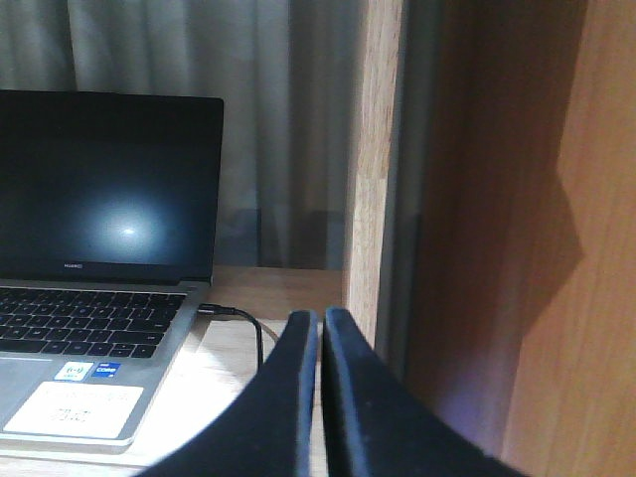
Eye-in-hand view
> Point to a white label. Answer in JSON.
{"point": [75, 407]}
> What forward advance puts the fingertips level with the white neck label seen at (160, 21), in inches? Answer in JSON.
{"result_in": null}
